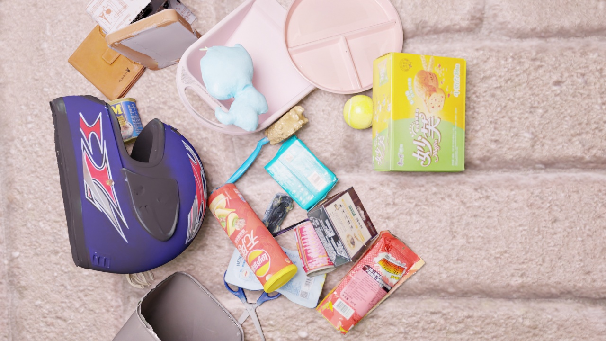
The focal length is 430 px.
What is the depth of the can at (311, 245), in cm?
82.9
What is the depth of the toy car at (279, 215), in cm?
86.1
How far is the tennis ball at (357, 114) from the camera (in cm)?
82.8
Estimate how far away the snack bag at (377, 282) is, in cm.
83.2
